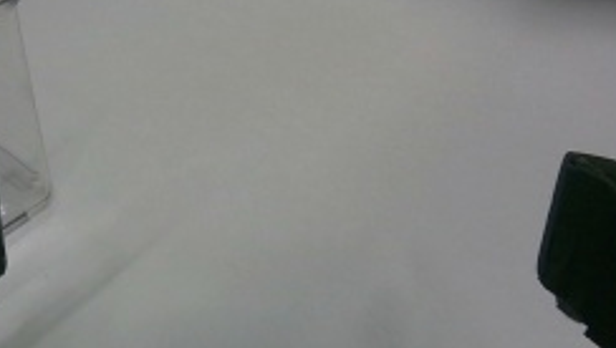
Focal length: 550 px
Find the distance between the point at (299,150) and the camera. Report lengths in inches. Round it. I'd estimate 9 inches.
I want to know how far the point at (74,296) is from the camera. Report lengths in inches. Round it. That's 6 inches.
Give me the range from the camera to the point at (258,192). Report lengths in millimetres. It's 206 millimetres away.
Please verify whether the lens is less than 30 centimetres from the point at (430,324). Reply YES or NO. YES
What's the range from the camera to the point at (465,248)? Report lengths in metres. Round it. Roughly 0.20 metres from the viewpoint.
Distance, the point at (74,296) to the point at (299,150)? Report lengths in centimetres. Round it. I'd say 11 centimetres.
